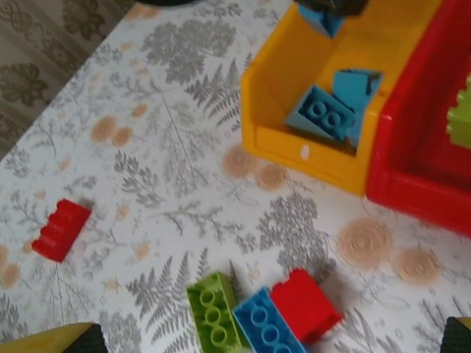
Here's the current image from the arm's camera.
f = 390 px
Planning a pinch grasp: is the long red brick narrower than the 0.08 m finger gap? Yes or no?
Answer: Yes
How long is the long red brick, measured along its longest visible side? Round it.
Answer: Probably 0.06 m.
